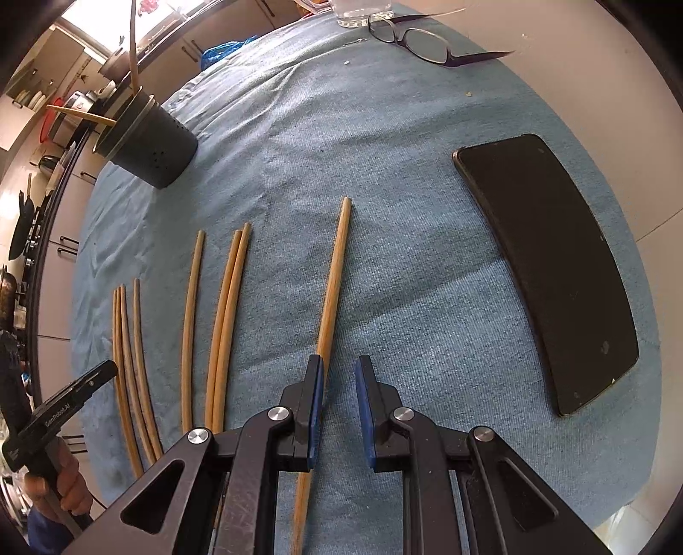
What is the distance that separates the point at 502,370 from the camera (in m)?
0.109

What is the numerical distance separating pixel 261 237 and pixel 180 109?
329 millimetres

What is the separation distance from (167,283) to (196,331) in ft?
0.198

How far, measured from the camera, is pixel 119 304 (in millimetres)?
216

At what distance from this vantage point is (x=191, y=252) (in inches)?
7.41

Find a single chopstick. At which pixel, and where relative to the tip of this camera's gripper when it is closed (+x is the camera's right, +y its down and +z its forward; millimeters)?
[334,278], offset (-3, -46, 14)

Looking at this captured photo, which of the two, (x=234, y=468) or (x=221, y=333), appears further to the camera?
(x=221, y=333)

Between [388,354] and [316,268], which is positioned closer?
[388,354]

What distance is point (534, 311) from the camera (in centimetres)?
10.3

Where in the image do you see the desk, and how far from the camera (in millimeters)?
(497, 104), 132 millimeters

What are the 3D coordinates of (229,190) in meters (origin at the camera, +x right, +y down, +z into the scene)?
(-0.088, -0.085, 0.188)

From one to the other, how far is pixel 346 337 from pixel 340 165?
11.1 cm

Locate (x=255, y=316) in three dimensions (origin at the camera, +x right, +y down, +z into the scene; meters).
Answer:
(-0.051, 0.013, 0.158)

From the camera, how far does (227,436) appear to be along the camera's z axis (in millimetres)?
69

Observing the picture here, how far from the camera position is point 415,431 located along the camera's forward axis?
0.069 metres

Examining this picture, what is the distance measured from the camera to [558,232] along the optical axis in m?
0.103

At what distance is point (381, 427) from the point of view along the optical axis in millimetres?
74

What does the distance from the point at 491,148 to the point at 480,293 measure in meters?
0.092

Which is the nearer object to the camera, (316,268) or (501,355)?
(501,355)
